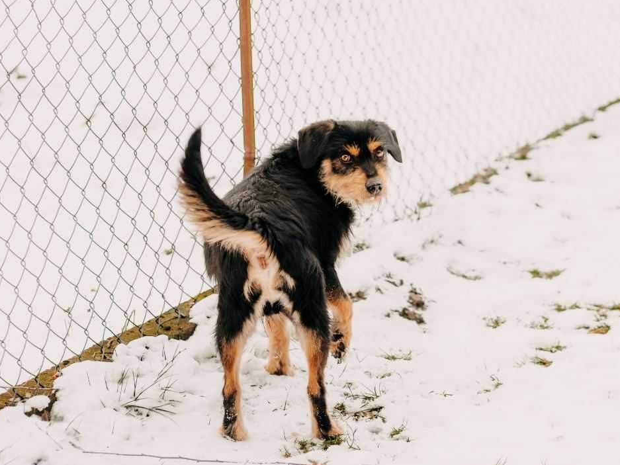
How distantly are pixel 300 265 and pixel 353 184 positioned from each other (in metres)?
0.72

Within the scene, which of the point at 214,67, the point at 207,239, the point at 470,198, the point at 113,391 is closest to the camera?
the point at 207,239

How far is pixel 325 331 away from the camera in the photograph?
2789 mm

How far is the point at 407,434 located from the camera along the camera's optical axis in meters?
2.91

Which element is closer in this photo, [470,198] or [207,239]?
[207,239]

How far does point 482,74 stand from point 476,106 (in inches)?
30.7

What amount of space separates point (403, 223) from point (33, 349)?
3.05 meters

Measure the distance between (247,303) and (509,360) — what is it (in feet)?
5.70

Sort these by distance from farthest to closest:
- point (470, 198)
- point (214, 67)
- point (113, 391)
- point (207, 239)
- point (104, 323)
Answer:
1. point (214, 67)
2. point (470, 198)
3. point (104, 323)
4. point (113, 391)
5. point (207, 239)

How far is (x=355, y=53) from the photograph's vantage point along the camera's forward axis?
26.7 ft

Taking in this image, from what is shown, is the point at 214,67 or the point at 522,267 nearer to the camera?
the point at 522,267

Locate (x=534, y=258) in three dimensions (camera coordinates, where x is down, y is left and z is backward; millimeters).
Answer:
(203, -1767, -4896)

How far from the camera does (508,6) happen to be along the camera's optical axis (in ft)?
29.1

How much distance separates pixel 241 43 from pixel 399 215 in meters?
2.30

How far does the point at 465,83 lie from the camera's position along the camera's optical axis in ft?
26.8

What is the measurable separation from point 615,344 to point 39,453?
3.01 m

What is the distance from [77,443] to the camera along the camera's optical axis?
2.68 meters

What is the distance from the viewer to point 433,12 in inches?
347

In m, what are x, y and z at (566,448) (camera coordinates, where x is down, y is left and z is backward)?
(0.92, -1.09, -2.63)

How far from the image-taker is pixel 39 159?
18.4 ft

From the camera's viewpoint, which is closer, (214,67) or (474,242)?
(474,242)

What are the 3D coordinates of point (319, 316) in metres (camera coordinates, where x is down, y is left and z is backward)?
(0.37, -0.04, -2.76)

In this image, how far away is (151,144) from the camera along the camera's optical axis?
236 inches
